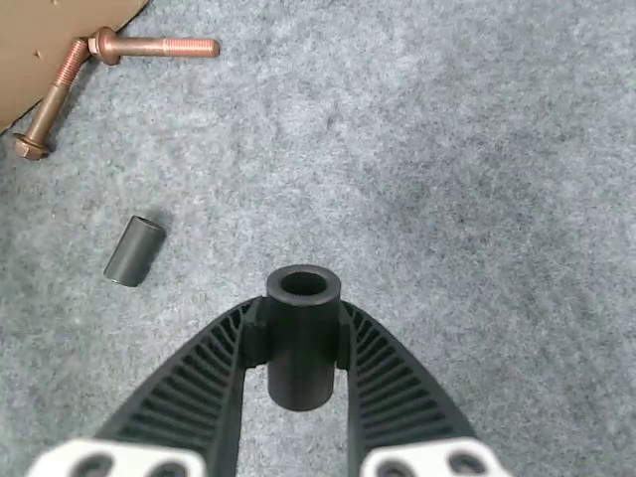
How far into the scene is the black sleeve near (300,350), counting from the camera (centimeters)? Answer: roughly 11.9 centimeters
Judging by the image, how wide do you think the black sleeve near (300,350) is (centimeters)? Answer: roughly 2.0 centimeters
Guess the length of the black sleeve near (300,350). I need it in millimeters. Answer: roughly 42 millimeters
